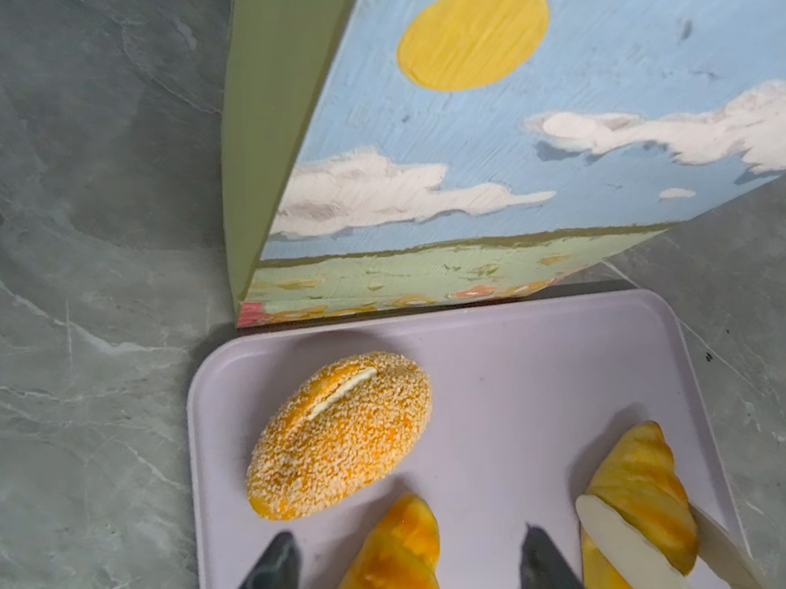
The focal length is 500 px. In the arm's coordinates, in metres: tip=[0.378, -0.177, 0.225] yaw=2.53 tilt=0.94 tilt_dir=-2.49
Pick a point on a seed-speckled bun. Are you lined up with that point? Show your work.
Seed-speckled bun: pixel (346, 429)
Spot straight below the gripper: (258, 527)
Gap right in the image ≈ 0.030 m
Gap up in the image ≈ 0.042 m
Image right, in the arm's axes = (cos(yaw), sin(yaw)) = (cos(2.53), sin(2.53)) = (-0.819, 0.574)
Image up, in the arm's axes = (-sin(yaw), cos(yaw)) = (-0.574, -0.819)
Move = gap right × image right + gap up × image up = 0.030 × (-0.819, 0.574) + 0.042 × (-0.574, -0.819) = (-0.049, -0.017) m
Goal = tip + move = (0.378, -0.177) + (-0.049, -0.017) = (0.329, -0.194) m
Distance to move = √((-0.049)² + (-0.017)²) = 0.052 m
Lined up (within 0.02 m)? 0.052 ≥ 0.02, so no
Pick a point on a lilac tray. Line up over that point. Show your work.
Lilac tray: pixel (550, 373)
Spot straight below the gripper: (258, 527)
Gap right in the image ≈ 0.197 m
Gap up in the image ≈ 0.092 m
Image right, in the arm's axes = (cos(yaw), sin(yaw)) = (cos(2.53), sin(2.53)) = (-0.819, 0.574)
Image up, in the arm's axes = (-sin(yaw), cos(yaw)) = (-0.574, -0.819)
Move = gap right × image right + gap up × image up = 0.197 × (-0.819, 0.574) + 0.092 × (-0.574, -0.819) = (-0.214, 0.038) m
Goal = tip + move = (0.378, -0.177) + (-0.214, 0.038) = (0.164, -0.139) m
Distance to move = √((-0.214)² + 0.038²) = 0.217 m
Lined up before the move (within 0.02 m)? 0.217 ≥ 0.02, so no
